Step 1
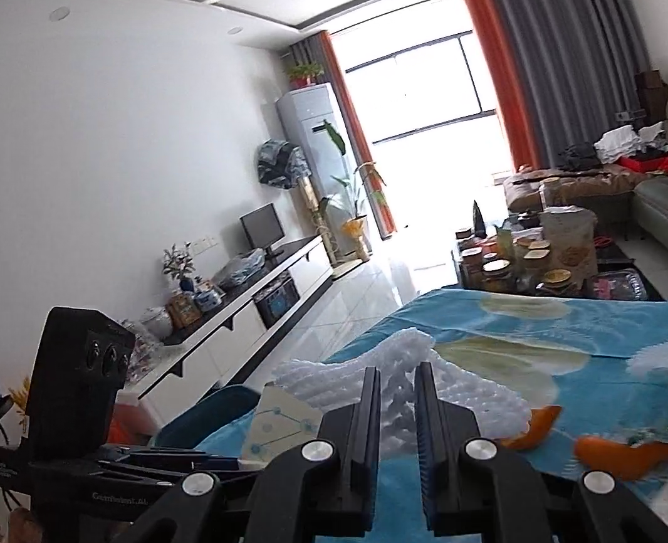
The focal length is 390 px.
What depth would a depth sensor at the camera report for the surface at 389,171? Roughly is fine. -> 13 ft
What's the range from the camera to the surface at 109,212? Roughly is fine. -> 6 ft
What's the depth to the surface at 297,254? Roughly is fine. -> 9 ft
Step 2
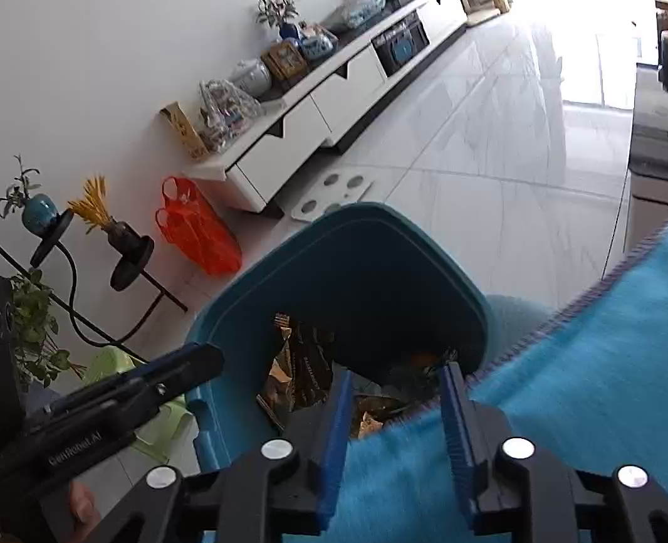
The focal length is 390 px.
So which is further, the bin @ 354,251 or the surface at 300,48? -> The surface at 300,48
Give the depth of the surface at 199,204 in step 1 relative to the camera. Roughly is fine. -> 8 ft
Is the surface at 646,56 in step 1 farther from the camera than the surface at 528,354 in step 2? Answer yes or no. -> Yes
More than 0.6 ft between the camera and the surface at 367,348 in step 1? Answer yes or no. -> Yes
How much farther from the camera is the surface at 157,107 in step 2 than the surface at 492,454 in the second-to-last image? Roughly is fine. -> 4 ft
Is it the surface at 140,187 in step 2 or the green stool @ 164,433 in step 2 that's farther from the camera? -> The surface at 140,187 in step 2
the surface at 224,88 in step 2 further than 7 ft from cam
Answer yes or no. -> No
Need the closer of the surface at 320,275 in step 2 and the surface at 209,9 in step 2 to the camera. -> The surface at 320,275 in step 2
